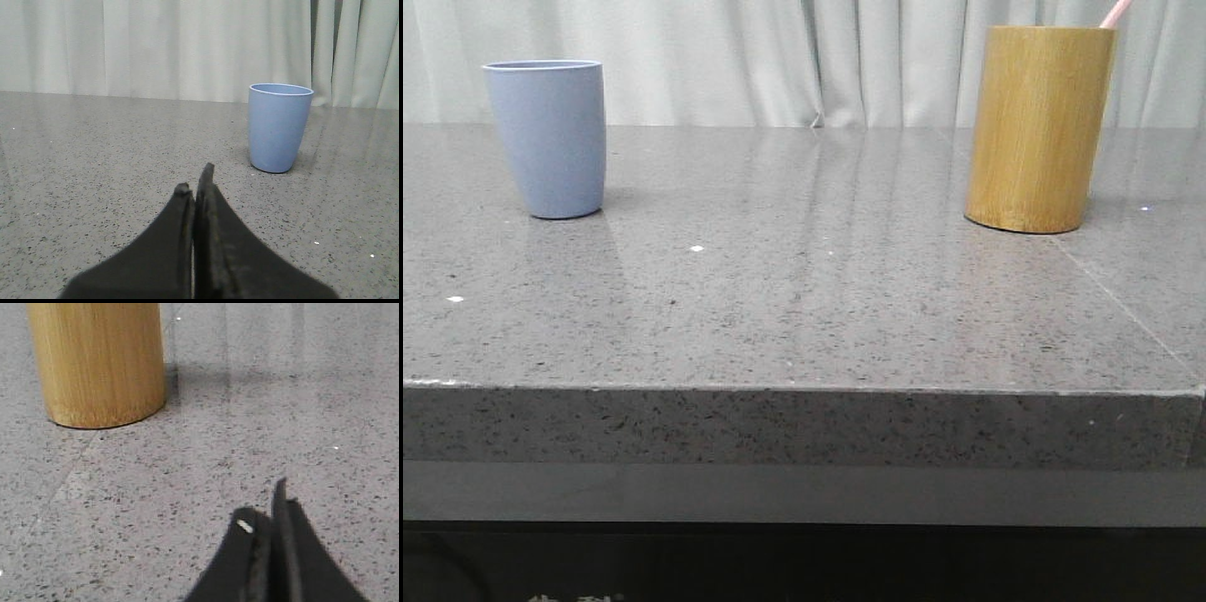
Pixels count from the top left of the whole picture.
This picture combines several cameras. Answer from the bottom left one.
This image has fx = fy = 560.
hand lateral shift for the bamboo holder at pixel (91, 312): Left: 10.2 centimeters
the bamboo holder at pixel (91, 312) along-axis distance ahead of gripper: 22.2 centimeters
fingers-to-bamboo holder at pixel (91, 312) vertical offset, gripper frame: Up: 0.2 centimeters
